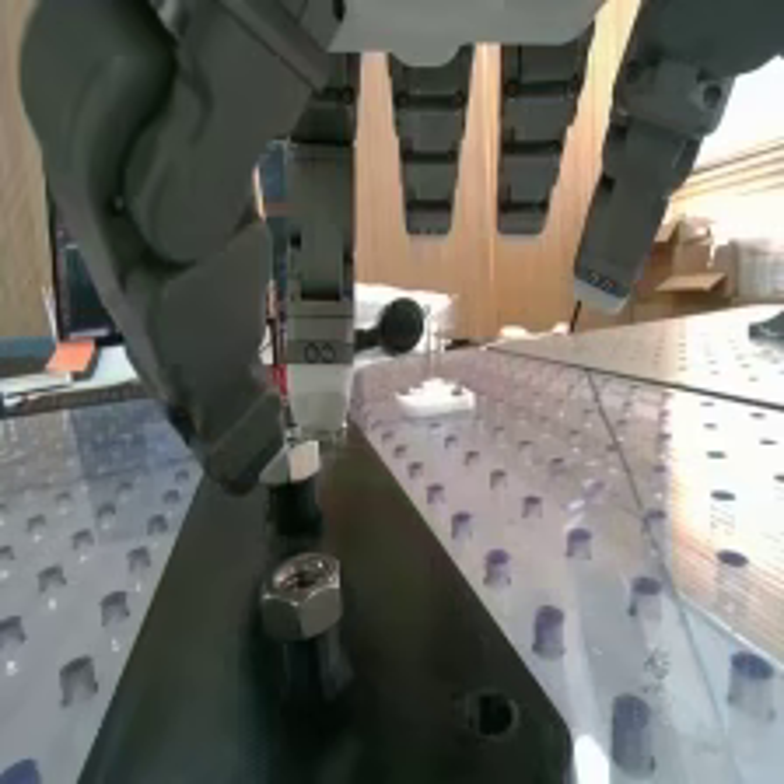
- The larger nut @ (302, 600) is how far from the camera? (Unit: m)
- ~0.077 metres
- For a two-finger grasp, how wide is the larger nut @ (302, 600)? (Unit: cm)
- ~1.3 centimetres
